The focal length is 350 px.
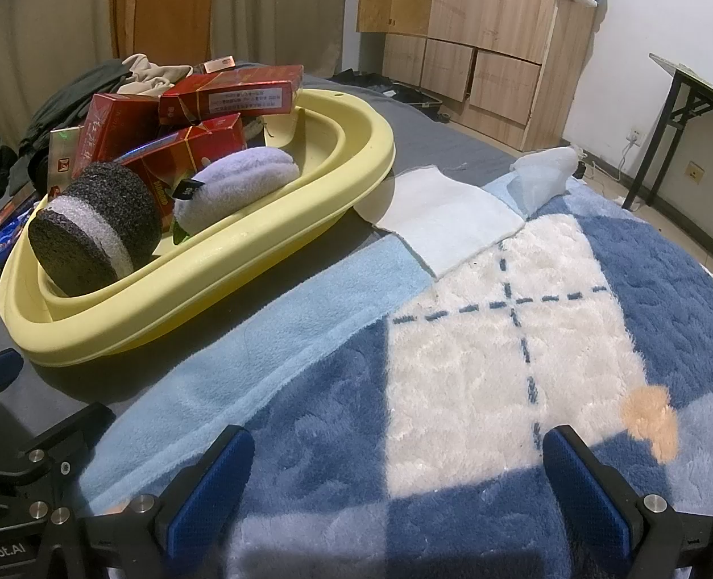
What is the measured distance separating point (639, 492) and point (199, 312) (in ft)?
0.598

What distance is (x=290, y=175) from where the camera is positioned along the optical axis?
16.2 centimetres

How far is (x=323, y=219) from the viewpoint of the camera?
0.494ft

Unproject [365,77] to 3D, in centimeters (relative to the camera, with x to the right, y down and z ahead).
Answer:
(1.4, -117.4, 169.0)

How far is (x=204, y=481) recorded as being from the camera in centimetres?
7.1

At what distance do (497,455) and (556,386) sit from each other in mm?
33

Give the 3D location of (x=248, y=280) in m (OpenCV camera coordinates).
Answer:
(-0.050, -0.005, 0.159)

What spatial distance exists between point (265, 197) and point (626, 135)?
72.16 inches

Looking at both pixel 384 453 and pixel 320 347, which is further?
pixel 320 347

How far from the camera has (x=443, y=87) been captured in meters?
1.548

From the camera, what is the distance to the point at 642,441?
7.8cm

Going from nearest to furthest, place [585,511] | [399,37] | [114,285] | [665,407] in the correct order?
[585,511], [665,407], [114,285], [399,37]

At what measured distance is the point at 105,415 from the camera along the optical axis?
0.105 m

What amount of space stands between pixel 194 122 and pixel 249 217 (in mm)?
105

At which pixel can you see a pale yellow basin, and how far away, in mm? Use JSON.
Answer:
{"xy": [258, 259], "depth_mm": 141}

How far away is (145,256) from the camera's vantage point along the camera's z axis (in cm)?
14.8

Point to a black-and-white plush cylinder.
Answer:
(99, 225)

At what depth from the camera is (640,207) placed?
1.158m

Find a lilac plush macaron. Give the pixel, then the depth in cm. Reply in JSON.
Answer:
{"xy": [247, 180], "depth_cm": 15.3}

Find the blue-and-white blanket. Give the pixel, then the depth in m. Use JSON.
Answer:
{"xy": [537, 350], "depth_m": 0.109}
